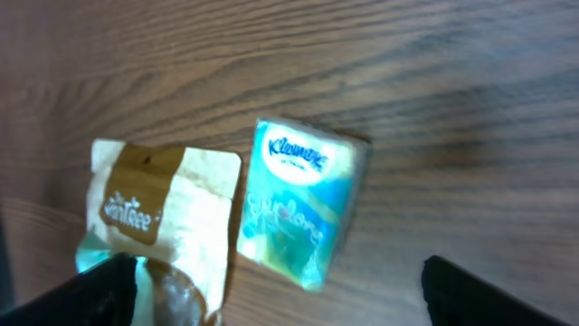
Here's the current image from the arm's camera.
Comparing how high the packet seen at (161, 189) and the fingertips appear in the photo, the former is higher.
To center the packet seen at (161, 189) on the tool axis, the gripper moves 8.1 cm to the left and 2.4 cm down.
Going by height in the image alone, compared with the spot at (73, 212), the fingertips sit lower.
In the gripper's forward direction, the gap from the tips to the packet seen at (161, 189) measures 9.1 cm.
